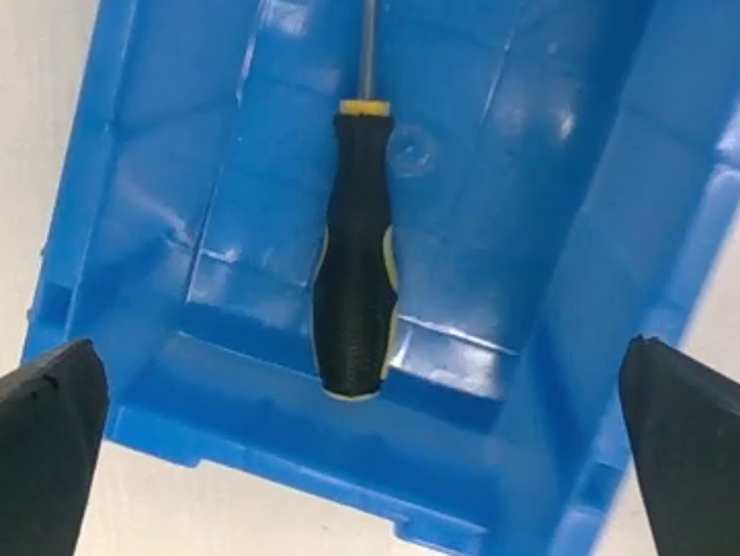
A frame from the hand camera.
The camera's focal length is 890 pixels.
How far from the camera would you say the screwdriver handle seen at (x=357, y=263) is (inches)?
The camera is 11.8 in from the screwdriver handle seen at (x=357, y=263).

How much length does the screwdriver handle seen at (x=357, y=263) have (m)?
I'd put the screwdriver handle seen at (x=357, y=263) at 0.101 m.

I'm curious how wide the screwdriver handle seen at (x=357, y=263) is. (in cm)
It measures about 2.3 cm.

